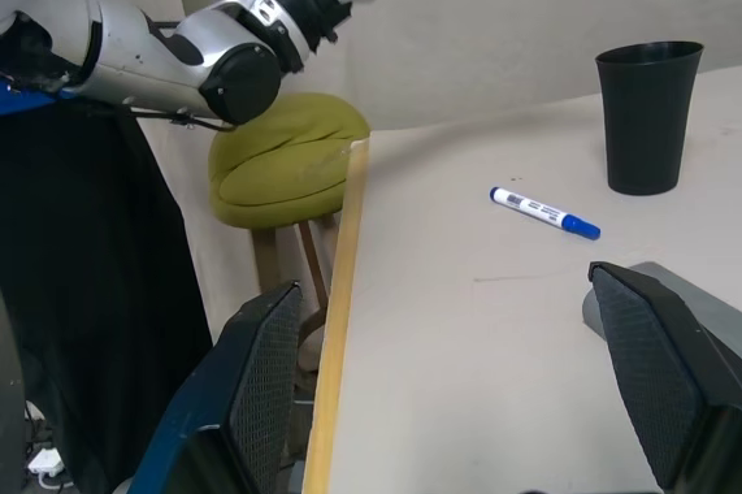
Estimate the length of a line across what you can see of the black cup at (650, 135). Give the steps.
Physical size ≈ 13.3 cm
Endpoints: (650, 43), (650, 194)
Apparent size = 194 − 43 = 151 px
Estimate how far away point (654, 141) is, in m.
0.436
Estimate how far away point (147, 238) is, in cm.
63.8
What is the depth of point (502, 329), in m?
0.338
